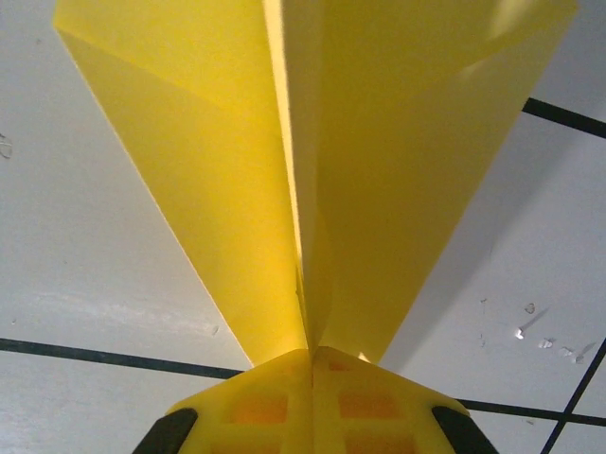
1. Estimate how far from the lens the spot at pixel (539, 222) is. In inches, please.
4 inches
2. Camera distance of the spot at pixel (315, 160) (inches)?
4 inches
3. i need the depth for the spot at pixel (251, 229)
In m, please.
0.10 metres
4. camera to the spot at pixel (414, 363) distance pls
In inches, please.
5 inches
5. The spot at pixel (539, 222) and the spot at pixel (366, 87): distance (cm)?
7 centimetres
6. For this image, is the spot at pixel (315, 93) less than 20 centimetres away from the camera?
yes
